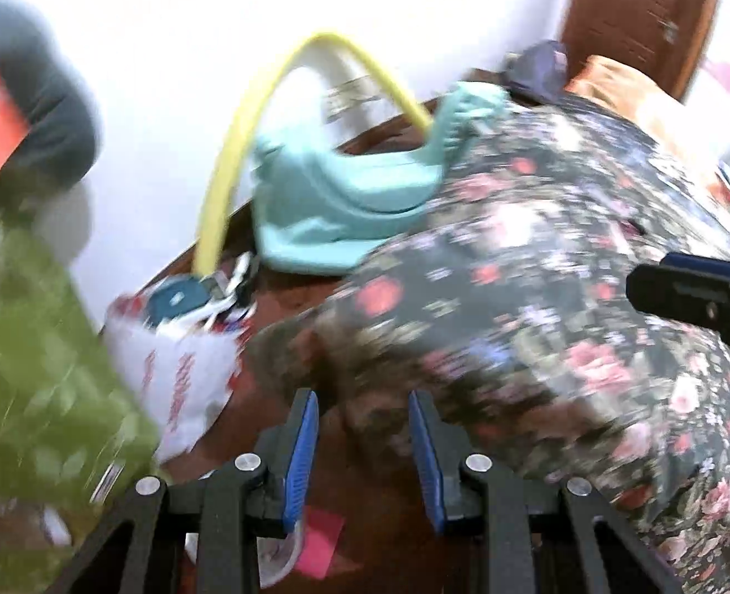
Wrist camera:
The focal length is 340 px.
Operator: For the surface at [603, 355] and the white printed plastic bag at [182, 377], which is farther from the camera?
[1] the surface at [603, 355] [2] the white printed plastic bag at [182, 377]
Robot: 2
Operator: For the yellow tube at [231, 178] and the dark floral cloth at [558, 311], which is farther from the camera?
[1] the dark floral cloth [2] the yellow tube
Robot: 2
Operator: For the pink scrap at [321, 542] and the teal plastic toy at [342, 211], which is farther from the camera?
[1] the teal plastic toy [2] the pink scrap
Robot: 1
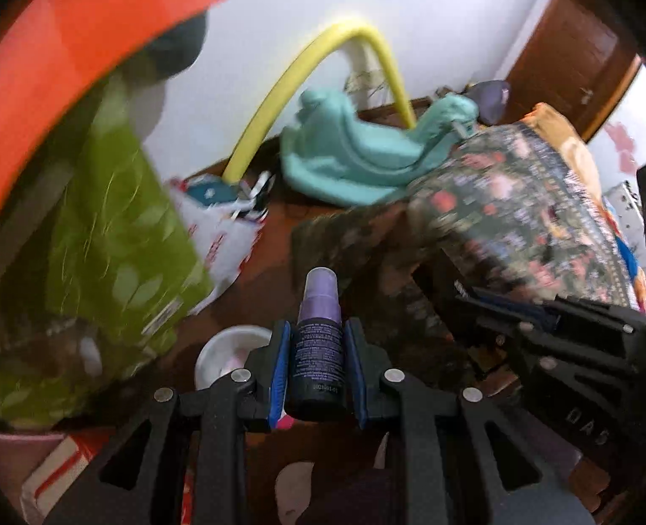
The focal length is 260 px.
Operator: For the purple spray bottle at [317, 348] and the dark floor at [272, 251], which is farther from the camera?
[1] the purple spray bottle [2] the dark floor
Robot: 2
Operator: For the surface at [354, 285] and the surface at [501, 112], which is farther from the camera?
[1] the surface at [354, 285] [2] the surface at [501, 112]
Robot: 2
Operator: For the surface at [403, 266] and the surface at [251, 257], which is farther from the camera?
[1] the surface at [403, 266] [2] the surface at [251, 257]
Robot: 2
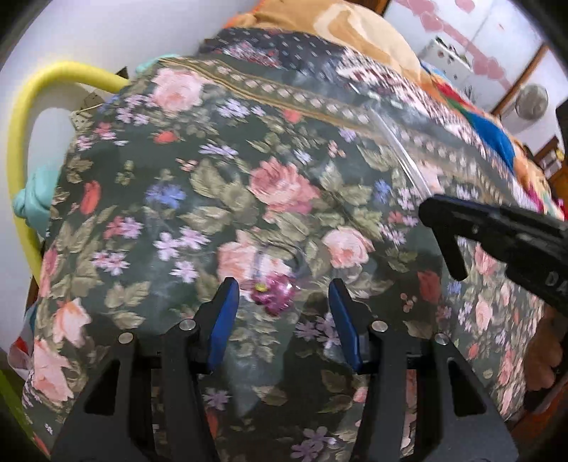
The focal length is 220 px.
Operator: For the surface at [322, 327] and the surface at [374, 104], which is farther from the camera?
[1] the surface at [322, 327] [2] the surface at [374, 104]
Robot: 2
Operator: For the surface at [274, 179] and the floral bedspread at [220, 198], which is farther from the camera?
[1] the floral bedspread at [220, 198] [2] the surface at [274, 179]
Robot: 2
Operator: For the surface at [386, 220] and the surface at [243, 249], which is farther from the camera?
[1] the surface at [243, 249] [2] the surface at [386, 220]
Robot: 2
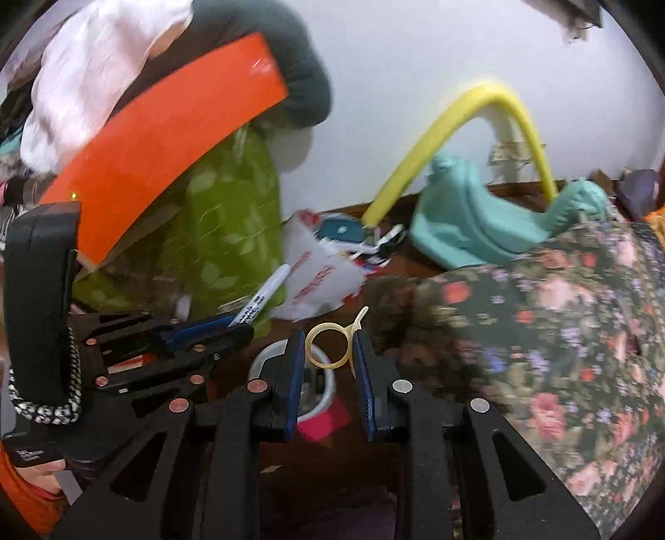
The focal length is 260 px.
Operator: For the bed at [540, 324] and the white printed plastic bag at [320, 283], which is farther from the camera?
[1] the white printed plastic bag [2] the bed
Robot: 1
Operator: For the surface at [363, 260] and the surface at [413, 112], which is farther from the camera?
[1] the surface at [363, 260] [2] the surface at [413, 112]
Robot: 1
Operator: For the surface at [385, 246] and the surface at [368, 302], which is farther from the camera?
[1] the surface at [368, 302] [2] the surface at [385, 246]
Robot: 2
